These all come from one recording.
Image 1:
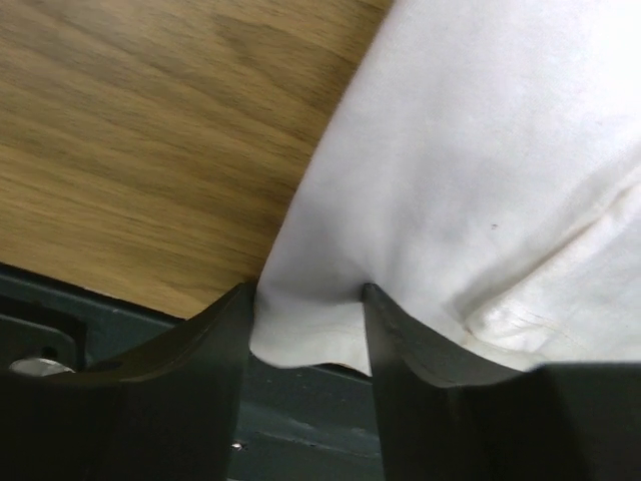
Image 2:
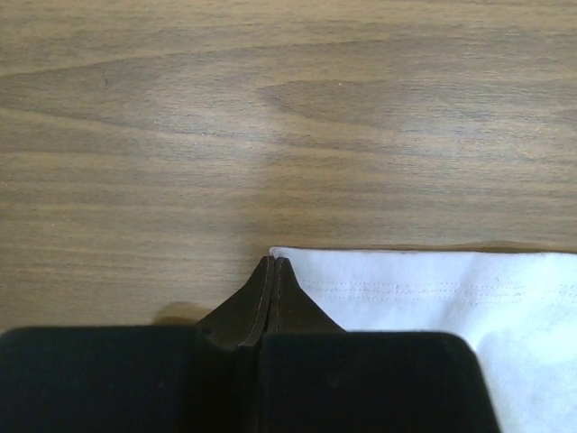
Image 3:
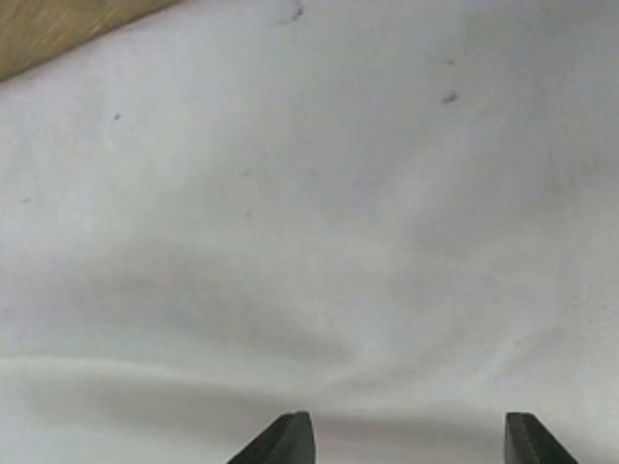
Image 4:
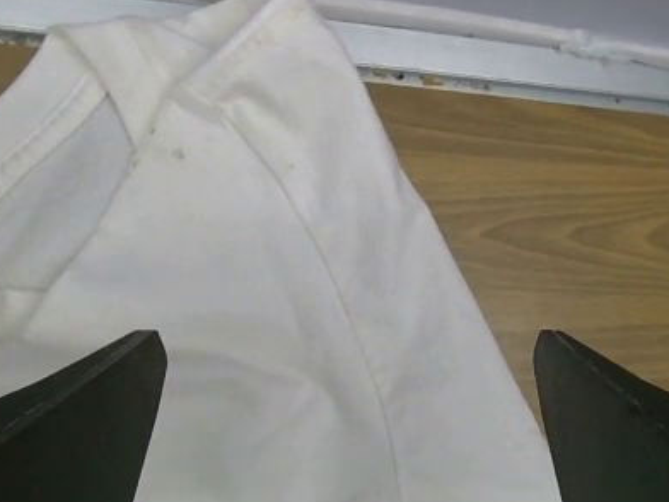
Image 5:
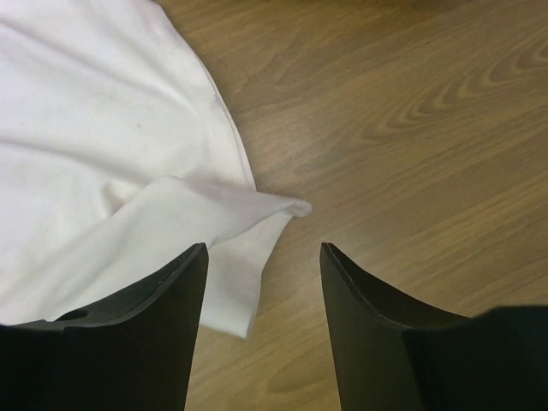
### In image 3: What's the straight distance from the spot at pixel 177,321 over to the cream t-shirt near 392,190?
about 6.2 cm

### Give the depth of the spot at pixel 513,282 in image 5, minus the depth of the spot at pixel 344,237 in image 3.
8.6 cm

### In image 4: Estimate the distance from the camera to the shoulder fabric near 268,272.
about 27.6 cm

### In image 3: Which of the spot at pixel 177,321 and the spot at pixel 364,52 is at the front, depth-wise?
the spot at pixel 364,52

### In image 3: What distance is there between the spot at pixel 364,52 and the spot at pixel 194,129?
about 4.1 cm

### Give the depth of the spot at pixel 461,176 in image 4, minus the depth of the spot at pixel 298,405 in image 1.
10.2 cm

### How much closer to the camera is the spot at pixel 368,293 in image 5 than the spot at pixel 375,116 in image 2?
4.7 cm

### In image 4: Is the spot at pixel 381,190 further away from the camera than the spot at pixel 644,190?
no

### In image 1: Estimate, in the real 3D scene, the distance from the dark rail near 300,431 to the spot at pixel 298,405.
about 2.5 cm

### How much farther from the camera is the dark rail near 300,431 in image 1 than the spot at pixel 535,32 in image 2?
8.9 cm

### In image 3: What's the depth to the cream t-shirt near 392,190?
about 18.8 cm

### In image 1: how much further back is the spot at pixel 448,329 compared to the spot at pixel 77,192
about 3.3 cm

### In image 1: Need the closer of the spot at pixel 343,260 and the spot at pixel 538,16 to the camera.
the spot at pixel 538,16

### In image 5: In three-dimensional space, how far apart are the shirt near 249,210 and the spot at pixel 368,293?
about 12.5 cm

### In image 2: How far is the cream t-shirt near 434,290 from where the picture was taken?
about 15.1 cm

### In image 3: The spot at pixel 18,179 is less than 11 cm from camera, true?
no

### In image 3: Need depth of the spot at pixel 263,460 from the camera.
about 12.0 cm

